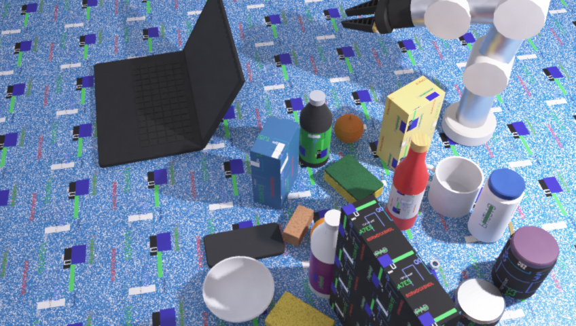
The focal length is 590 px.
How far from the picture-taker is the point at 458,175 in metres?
1.18

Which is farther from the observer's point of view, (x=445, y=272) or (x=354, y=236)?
(x=445, y=272)

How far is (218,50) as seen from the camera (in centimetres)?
124.3

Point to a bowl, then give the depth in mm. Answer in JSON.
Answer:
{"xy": [238, 288], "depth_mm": 1045}

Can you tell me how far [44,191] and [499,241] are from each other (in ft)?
2.94

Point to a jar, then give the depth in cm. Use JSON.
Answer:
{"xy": [525, 262], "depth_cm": 95.4}

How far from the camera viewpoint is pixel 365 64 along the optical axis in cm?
142.5

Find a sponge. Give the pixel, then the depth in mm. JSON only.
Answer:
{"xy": [352, 179], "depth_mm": 1162}

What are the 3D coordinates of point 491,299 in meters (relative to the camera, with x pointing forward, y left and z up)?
(1.000, -0.346, -0.231)

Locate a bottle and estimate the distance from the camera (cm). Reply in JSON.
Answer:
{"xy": [315, 131], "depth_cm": 113.5}

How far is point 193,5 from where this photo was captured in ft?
5.15

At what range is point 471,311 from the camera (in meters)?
0.99

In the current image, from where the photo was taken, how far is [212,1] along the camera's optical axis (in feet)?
4.31

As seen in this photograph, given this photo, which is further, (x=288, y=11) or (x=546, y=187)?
(x=288, y=11)

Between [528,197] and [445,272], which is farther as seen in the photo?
[528,197]

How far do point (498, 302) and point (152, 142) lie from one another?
74.5 centimetres

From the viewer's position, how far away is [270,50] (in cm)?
145.6

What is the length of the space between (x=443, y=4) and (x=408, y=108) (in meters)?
0.19

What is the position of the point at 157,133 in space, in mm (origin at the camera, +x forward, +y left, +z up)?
(1266, 281, 64)

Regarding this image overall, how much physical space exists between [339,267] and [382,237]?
5.91 inches

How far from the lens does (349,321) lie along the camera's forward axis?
0.96 metres
